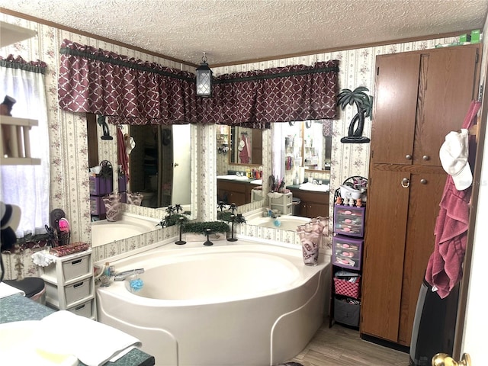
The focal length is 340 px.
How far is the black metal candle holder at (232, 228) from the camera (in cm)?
362.1
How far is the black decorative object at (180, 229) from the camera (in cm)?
352.9
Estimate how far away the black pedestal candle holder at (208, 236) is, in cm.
349.9
